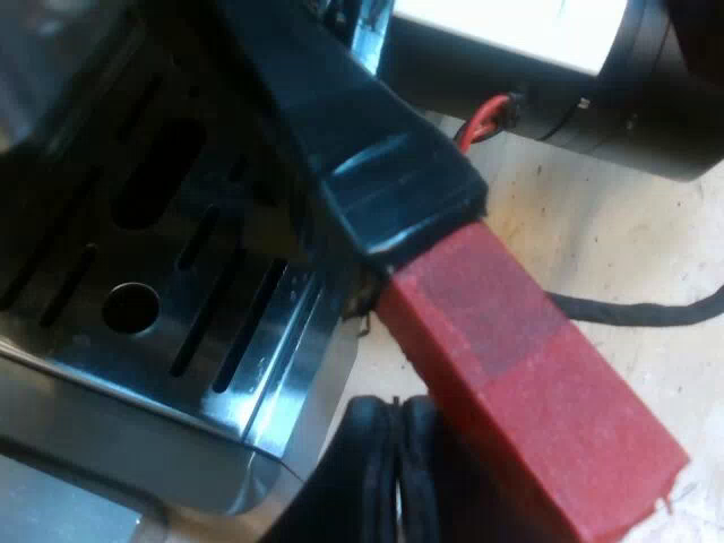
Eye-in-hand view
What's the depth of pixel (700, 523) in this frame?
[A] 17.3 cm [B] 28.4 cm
B
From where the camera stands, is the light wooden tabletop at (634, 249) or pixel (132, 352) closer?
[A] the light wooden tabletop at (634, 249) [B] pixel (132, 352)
B
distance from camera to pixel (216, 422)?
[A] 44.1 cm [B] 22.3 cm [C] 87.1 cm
B
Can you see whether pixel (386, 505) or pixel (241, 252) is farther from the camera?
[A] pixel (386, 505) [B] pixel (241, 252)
B
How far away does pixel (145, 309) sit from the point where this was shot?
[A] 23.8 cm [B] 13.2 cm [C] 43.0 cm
A
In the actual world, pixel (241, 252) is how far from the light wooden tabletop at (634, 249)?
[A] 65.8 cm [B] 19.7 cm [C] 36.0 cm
B
